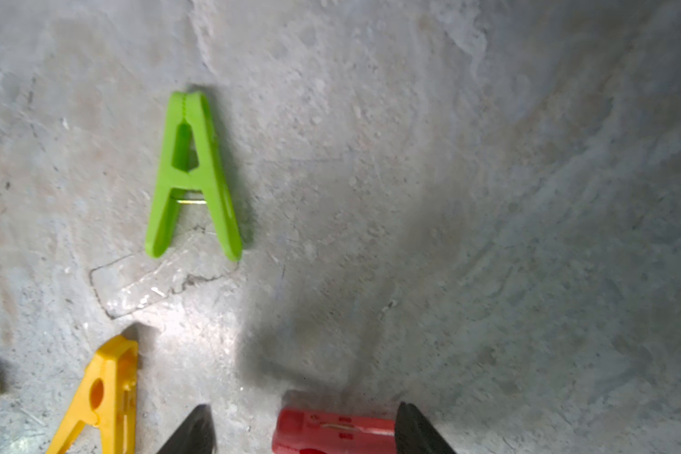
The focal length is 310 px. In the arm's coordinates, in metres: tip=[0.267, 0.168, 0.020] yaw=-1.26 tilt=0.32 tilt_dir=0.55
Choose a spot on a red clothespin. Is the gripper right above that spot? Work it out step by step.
Red clothespin: pixel (335, 443)
Spot straight below the gripper: (303, 387)
Gap right in the image ≈ 0.011 m
Gap up in the image ≈ -0.012 m
Image right, in the arm's axes = (cos(yaw), sin(yaw)) = (cos(-1.26), sin(-1.26)) = (0.306, -0.952)
Image up, in the arm's axes = (-sin(yaw), cos(yaw)) = (0.952, 0.306)
Move = gap right × image right + gap up × image up = 0.011 × (0.306, -0.952) + (-0.012) × (0.952, 0.306) = (-0.008, -0.014) m
Goal = tip + move = (0.267, 0.168) + (-0.008, -0.014) = (0.259, 0.154) m
Distance to move = √((-0.008)² + (-0.014)²) = 0.016 m
Lined up (within 0.02 m)? 0.016 < 0.02, so yes
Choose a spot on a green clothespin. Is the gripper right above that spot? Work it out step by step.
Green clothespin: pixel (191, 178)
Spot straight below the gripper: (303, 387)
Gap right in the image ≈ -0.034 m
Gap up in the image ≈ 0.070 m
Image right, in the arm's axes = (cos(yaw), sin(yaw)) = (cos(-1.26), sin(-1.26)) = (0.306, -0.952)
Image up, in the arm's axes = (-sin(yaw), cos(yaw)) = (0.952, 0.306)
Move = gap right × image right + gap up × image up = -0.034 × (0.306, -0.952) + 0.070 × (0.952, 0.306) = (0.056, 0.054) m
Goal = tip + move = (0.267, 0.168) + (0.056, 0.054) = (0.323, 0.222) m
Distance to move = √(0.056² + 0.054²) = 0.078 m
Lined up (within 0.02 m)? 0.078 ≥ 0.02, so no
